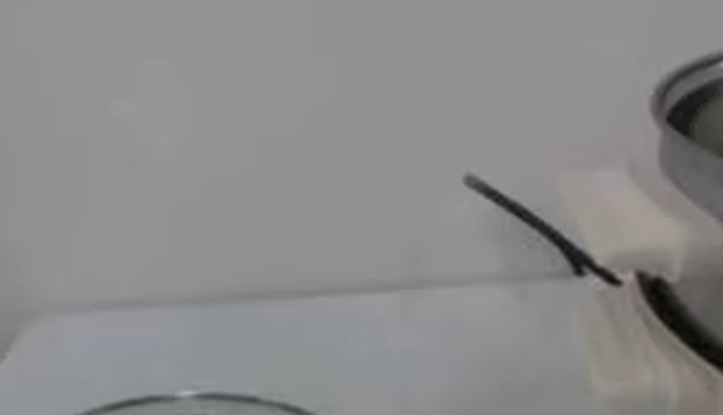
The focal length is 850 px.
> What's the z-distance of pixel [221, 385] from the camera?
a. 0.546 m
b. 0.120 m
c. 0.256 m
a
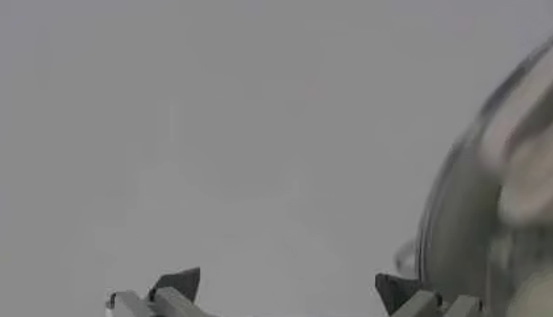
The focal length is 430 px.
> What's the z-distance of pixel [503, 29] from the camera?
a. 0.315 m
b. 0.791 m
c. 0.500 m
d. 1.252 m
c
